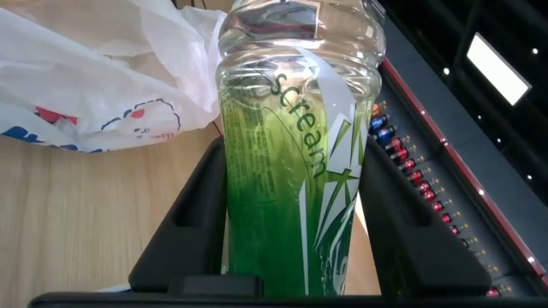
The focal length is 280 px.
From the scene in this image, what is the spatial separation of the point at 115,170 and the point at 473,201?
207.4 centimetres

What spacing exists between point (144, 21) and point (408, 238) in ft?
1.116

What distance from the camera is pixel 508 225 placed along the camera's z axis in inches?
64.97

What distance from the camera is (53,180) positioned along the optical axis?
0.604 feet

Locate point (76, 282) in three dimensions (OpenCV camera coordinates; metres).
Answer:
(-0.117, 0.075, 0.165)

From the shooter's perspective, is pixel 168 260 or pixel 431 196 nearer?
pixel 168 260

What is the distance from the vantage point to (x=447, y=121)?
195.5cm

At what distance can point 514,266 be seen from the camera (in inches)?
64.12

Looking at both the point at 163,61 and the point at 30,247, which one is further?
the point at 163,61

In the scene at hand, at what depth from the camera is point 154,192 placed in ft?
0.867

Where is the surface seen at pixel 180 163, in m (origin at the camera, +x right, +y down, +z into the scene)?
(-0.111, 0.010, 0.329)

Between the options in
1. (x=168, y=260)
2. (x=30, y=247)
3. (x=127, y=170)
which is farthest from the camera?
(x=127, y=170)

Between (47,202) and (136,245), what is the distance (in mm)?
69

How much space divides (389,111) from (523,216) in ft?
3.373

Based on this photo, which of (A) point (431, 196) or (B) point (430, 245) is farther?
(A) point (431, 196)

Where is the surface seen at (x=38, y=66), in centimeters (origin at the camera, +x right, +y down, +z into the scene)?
(-11.7, -4.4, 13.9)

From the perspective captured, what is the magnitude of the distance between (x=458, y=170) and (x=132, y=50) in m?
1.987

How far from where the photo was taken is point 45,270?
153 mm

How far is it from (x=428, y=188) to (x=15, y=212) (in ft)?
6.397

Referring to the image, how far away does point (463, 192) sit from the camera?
1.791 meters

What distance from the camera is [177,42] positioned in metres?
0.323

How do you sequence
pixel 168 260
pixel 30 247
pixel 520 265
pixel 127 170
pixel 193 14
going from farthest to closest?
pixel 520 265
pixel 193 14
pixel 127 170
pixel 30 247
pixel 168 260

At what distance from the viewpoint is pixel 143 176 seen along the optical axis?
0.262 m
